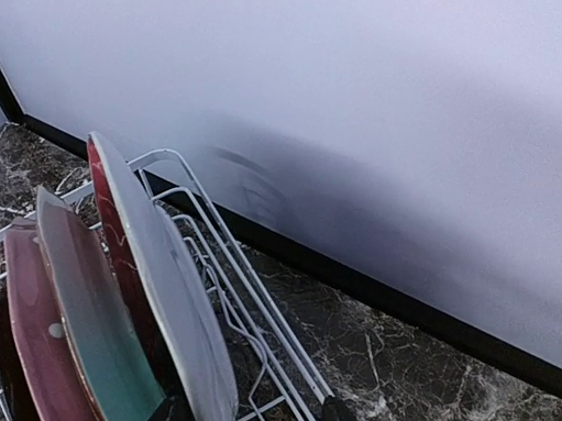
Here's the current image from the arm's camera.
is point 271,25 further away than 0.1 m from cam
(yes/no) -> yes
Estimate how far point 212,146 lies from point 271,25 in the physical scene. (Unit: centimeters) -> 14.6 cm
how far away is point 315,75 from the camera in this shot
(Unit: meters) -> 0.228 m
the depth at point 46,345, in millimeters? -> 112 mm
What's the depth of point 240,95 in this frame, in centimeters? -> 27.5 cm
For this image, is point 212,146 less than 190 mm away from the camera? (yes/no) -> no
